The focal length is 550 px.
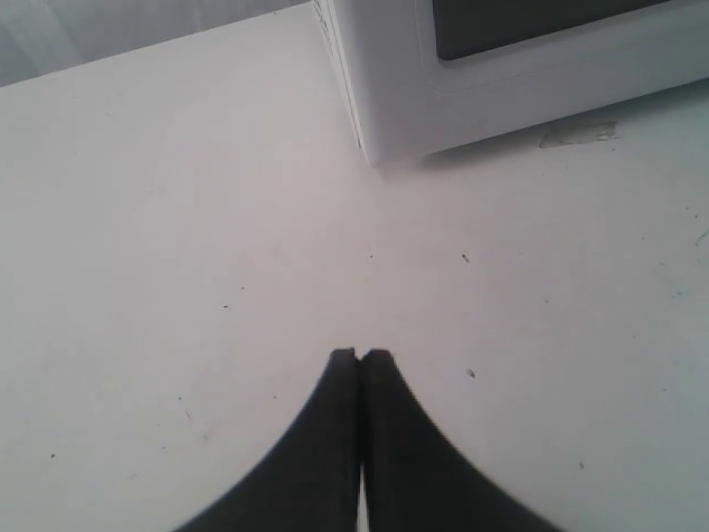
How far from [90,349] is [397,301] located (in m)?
0.181

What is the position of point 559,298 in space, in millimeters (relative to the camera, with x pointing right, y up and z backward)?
(106, -17, -286)

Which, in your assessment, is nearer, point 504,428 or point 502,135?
point 504,428

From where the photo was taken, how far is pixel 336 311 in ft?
1.015

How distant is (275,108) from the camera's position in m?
0.486

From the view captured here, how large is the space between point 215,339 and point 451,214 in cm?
16.2

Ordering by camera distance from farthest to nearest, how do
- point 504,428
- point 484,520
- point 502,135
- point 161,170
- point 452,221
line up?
point 161,170, point 502,135, point 452,221, point 504,428, point 484,520

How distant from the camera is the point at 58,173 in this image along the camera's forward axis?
48.0 centimetres

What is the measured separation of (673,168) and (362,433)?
1.065 feet

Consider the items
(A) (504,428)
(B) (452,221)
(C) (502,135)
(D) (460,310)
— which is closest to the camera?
(A) (504,428)

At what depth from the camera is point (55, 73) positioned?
0.657 meters

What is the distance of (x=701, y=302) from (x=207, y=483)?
246 mm

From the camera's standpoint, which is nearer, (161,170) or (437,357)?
(437,357)

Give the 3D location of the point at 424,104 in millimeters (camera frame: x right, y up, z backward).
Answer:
(42, 98, -330)

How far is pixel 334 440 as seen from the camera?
0.082m

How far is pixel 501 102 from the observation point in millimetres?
341

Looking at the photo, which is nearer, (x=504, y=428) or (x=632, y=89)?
(x=504, y=428)

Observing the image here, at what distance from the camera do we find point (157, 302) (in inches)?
13.51

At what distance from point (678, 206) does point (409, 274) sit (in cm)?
15.7

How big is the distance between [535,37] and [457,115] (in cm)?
6.1

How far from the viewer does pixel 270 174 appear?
0.416 meters

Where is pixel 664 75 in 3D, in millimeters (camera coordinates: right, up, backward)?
(200, 123, -354)

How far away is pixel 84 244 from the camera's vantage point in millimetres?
400
